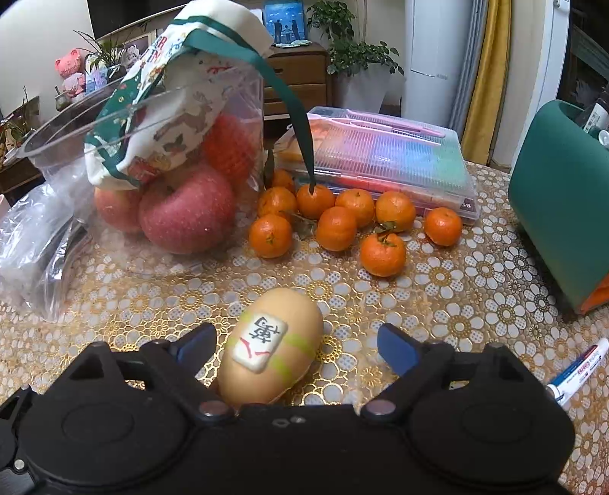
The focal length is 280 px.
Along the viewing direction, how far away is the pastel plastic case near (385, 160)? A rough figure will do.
23cm
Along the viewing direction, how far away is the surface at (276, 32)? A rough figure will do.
112cm
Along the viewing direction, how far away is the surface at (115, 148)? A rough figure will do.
16cm
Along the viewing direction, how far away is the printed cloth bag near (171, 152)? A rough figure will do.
18cm
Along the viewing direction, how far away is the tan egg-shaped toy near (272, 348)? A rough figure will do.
13cm
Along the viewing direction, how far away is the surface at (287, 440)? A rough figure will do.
5cm
